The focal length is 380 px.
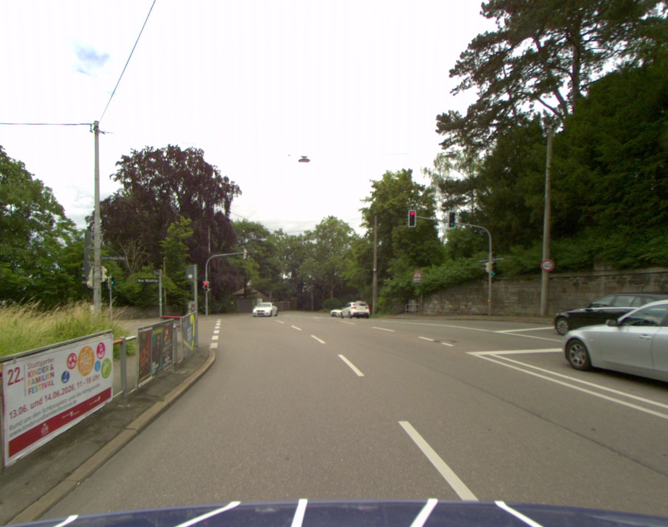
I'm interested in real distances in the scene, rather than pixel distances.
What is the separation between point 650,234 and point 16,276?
1318 inches

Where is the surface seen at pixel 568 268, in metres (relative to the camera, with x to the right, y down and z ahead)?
(11.88, 0.37, 20.74)

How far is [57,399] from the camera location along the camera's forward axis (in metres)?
3.46

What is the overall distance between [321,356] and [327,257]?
6101 centimetres

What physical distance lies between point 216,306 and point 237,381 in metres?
33.2

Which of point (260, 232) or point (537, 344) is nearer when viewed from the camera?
point (537, 344)

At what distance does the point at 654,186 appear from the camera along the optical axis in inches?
658

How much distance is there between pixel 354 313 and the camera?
106ft

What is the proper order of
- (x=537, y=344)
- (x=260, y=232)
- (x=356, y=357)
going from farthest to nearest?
1. (x=260, y=232)
2. (x=537, y=344)
3. (x=356, y=357)

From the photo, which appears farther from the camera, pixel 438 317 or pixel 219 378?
pixel 438 317

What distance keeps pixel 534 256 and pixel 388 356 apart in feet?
48.7

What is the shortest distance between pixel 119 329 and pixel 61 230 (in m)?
22.0

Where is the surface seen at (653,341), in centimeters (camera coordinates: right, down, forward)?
(494, 124, 630)

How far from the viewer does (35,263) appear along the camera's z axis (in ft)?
84.1

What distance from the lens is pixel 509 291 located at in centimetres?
2416

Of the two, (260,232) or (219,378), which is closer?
(219,378)

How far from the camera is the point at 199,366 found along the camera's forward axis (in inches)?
354

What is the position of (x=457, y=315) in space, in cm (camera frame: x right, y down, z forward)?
(835, 364, 2685)

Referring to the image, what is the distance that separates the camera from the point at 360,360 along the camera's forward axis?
34.1ft

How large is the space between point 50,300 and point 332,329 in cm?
2044

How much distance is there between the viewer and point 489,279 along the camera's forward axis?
81.9ft

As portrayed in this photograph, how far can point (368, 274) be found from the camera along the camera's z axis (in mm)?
41076

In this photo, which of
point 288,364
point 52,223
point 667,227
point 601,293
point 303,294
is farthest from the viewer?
point 303,294
